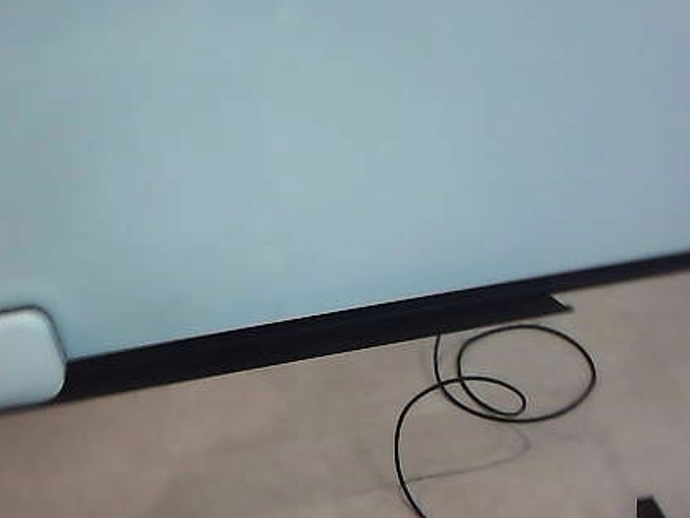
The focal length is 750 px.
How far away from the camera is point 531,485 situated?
1222mm

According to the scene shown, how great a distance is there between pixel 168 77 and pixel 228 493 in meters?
1.020

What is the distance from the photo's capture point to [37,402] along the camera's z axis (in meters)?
0.478

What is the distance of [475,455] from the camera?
129.0 centimetres

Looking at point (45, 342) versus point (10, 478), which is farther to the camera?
point (10, 478)

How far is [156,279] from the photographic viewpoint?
1.565ft

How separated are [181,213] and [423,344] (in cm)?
115.7

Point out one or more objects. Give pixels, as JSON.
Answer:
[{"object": "black cable", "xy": [491, 415]}]

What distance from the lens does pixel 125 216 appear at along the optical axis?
0.453 m

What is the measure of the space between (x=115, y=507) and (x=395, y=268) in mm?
1015

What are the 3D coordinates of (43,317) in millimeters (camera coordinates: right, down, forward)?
(-191, 37, 466)

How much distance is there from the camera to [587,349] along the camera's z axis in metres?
1.482

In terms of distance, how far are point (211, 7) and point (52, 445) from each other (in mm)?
1286

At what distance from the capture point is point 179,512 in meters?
1.274

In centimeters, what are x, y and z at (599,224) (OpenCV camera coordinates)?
(16.2, -2.2, 50.0)

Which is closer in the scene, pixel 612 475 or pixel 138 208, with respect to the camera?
pixel 138 208

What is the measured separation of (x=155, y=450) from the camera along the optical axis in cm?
140.8
